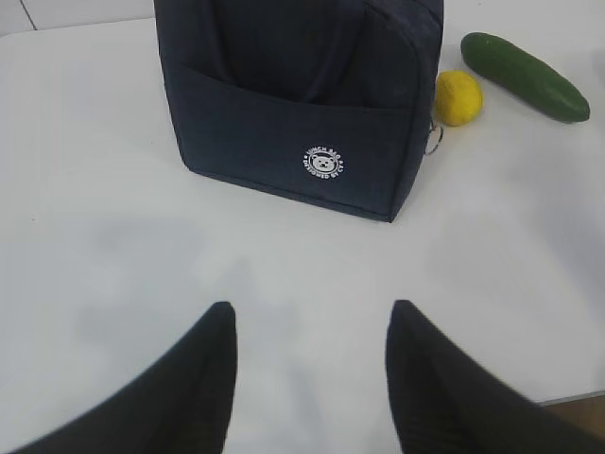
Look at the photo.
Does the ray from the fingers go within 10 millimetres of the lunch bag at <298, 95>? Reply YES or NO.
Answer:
NO
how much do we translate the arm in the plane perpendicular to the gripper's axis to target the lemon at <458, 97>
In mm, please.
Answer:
157 millimetres to the right and 9 millimetres up should do it.
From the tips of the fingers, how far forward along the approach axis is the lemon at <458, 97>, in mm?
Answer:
395 millimetres along the approach axis.
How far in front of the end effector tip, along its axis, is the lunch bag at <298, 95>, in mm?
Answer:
The lunch bag at <298, 95> is 258 millimetres ahead.
